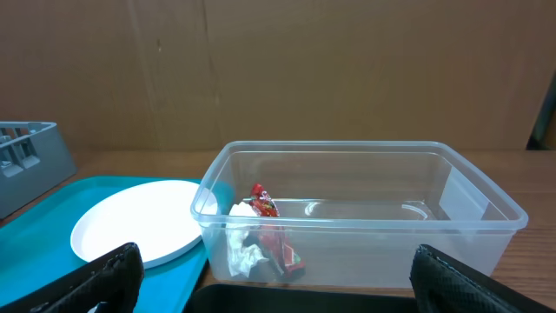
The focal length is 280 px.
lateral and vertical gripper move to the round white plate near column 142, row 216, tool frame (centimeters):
left 19.7; down 18.1
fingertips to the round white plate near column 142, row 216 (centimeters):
37.6
